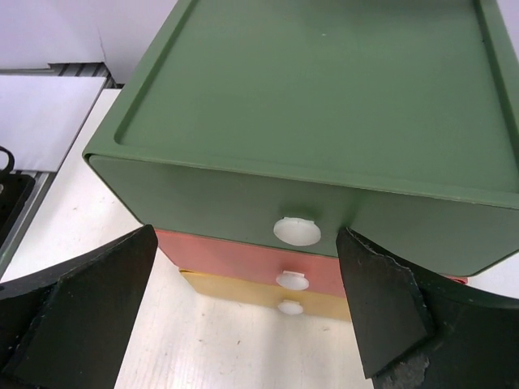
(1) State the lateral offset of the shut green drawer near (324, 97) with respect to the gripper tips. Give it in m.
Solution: 0.035 meters right, more or less.
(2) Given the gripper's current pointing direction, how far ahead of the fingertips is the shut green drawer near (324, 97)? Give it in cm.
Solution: The shut green drawer near (324, 97): 4.4 centimeters.
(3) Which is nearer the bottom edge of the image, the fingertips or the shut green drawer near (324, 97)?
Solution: The fingertips are closer to the bottom edge than the shut green drawer near (324, 97).
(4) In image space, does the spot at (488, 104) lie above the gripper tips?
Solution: Yes.
